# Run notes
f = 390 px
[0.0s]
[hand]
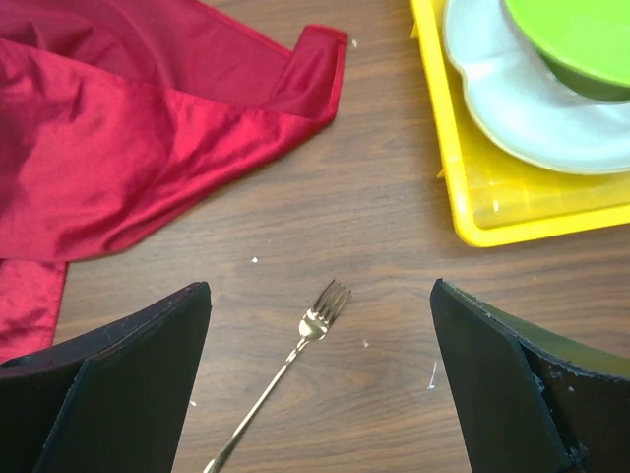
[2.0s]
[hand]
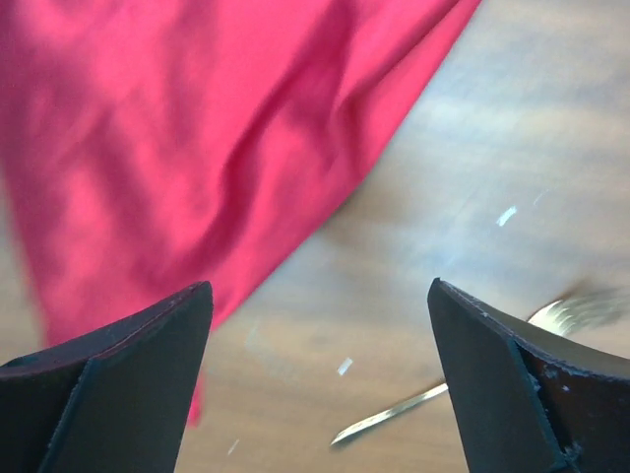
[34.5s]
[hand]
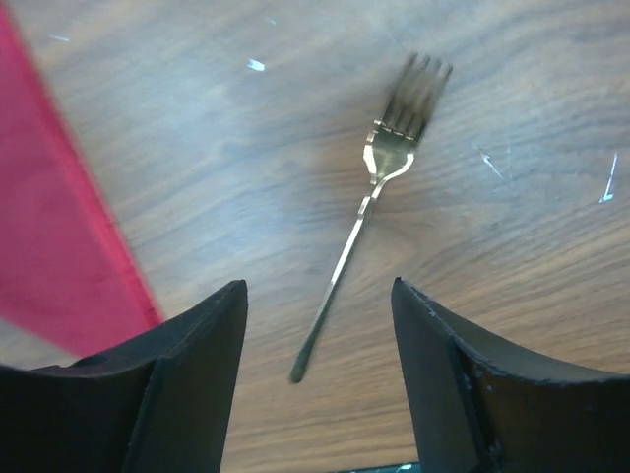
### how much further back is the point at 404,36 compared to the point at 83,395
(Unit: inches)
Roughly 5 in farther from the camera.

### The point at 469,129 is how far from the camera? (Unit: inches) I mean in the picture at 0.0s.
It's roughly 13 in from the lens.

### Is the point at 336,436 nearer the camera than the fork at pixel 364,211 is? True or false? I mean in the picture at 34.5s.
false

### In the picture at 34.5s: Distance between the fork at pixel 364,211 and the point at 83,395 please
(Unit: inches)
Roughly 7 in in a straight line.

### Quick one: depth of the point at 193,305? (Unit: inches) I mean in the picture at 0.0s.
Estimated at 5 in.

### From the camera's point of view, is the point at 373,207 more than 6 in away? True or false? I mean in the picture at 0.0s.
true

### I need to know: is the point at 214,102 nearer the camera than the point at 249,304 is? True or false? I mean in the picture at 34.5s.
true

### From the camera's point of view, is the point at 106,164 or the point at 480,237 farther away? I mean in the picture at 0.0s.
The point at 106,164 is further.

